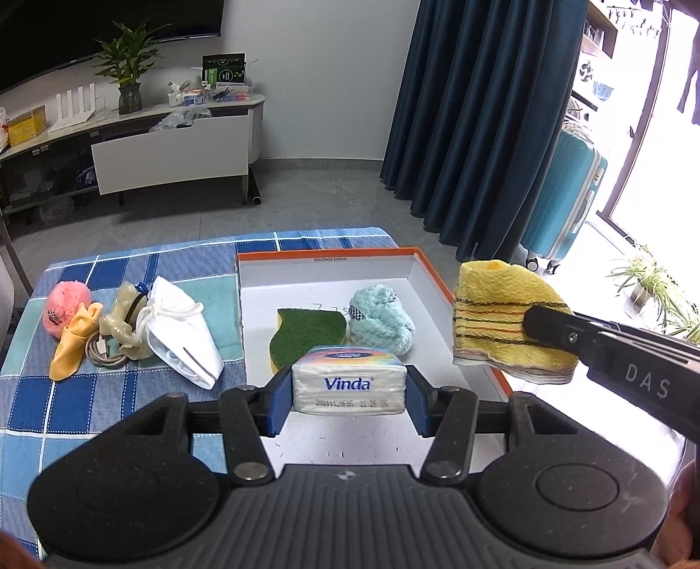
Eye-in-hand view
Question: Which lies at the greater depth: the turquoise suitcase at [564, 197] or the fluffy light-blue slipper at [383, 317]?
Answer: The turquoise suitcase is farther.

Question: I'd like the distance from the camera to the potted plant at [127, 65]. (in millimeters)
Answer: Roughly 664 millimeters from the viewpoint.

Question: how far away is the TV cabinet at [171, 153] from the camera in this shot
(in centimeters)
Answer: Around 81.3 centimeters.

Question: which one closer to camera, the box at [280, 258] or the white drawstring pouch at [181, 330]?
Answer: The white drawstring pouch, it seems.

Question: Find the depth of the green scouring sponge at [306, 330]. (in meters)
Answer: Estimated at 0.273 meters.

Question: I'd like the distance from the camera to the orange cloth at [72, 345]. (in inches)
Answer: It's about 8.5 inches away.

